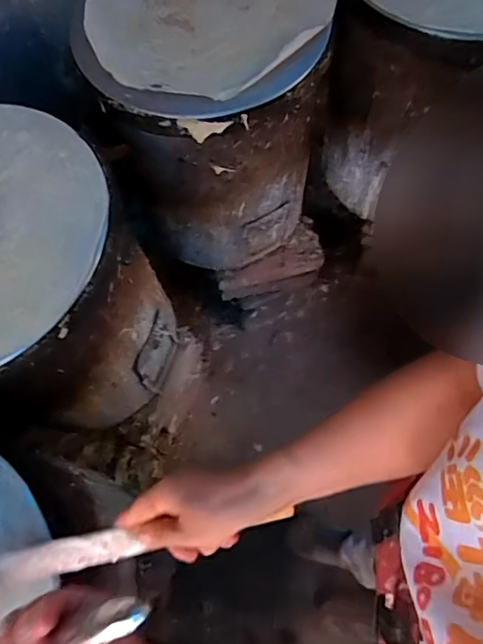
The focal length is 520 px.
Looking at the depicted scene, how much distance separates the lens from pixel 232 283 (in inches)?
45.82

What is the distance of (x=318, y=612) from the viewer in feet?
4.12

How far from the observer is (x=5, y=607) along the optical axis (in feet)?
1.47

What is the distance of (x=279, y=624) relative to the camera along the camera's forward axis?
125.4 cm

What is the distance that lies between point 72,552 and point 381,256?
115.2 centimetres

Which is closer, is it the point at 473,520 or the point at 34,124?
the point at 473,520

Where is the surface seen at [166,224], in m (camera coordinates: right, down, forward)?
(-0.153, -0.201, 1.018)

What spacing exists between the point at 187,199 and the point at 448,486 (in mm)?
666

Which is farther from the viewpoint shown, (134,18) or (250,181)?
(250,181)

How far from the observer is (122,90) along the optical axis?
683 millimetres

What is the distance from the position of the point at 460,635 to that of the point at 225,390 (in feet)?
3.67

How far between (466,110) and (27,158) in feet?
2.17

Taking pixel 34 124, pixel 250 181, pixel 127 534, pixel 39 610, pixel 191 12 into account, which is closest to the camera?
pixel 39 610

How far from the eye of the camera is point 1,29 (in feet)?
3.16

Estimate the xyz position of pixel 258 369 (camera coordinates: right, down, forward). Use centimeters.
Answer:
(4.1, 11.8, 141.8)

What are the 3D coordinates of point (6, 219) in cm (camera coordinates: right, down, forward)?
(-28.1, -12.5, 59.1)

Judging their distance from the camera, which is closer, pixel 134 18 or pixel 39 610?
pixel 39 610

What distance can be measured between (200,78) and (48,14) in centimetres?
61.1

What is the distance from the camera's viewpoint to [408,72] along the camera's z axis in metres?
0.77

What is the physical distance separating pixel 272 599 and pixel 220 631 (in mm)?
135

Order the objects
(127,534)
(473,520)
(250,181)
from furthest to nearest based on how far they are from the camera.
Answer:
1. (250,181)
2. (127,534)
3. (473,520)

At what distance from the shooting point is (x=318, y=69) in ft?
2.32

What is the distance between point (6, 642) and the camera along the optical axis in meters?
0.33
